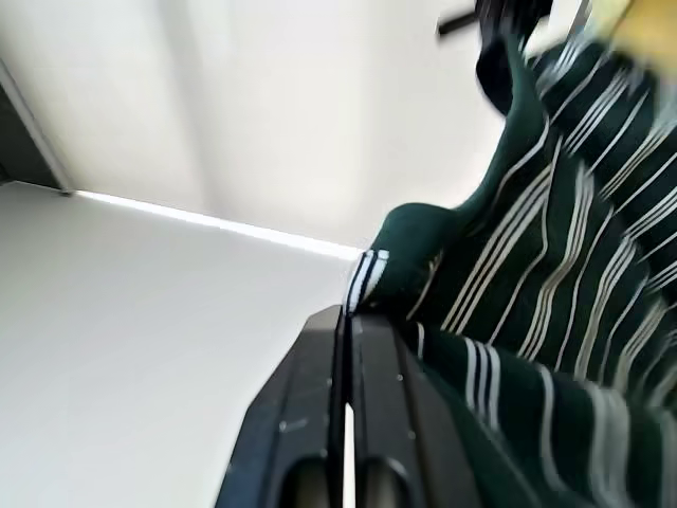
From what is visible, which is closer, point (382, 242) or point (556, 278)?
point (382, 242)

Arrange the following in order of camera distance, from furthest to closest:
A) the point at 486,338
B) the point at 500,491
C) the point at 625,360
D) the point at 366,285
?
the point at 625,360, the point at 486,338, the point at 366,285, the point at 500,491

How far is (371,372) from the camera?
66 mm

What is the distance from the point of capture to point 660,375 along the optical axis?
0.209 meters

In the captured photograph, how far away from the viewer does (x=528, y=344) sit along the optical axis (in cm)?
13.7

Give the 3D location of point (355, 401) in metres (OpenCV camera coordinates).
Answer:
(0.003, 0.024, 0.061)

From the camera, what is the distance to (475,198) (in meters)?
0.119

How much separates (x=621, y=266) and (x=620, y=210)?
0.040 metres

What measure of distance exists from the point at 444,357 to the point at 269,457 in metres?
0.059

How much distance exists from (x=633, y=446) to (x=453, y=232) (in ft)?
0.310

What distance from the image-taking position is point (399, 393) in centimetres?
6.2

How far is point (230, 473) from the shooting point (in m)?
0.051

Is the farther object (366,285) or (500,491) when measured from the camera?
(366,285)

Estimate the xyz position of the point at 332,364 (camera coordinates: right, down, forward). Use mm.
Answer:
(-2, 19, 69)

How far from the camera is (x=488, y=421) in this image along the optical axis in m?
0.092

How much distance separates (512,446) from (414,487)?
0.200 ft

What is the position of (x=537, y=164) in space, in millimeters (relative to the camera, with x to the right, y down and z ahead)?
(90, -51, 148)

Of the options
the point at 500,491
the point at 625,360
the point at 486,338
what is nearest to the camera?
the point at 500,491

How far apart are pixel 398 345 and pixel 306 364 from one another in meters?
0.021

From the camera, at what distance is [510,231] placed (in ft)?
0.442

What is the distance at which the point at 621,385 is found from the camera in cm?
18.8

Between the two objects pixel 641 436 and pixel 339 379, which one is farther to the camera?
pixel 641 436

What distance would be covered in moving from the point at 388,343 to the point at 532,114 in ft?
0.454
